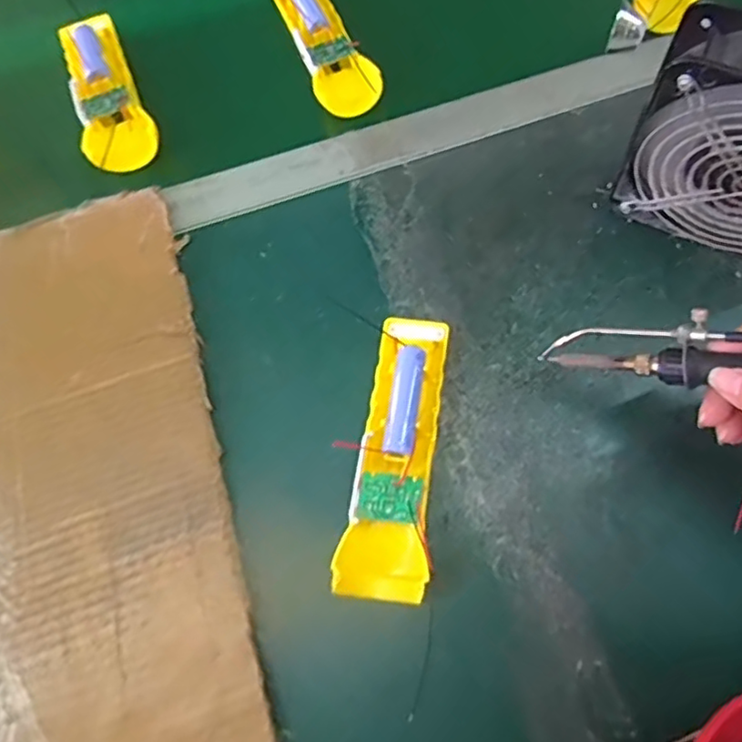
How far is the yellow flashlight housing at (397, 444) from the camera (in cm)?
36.1
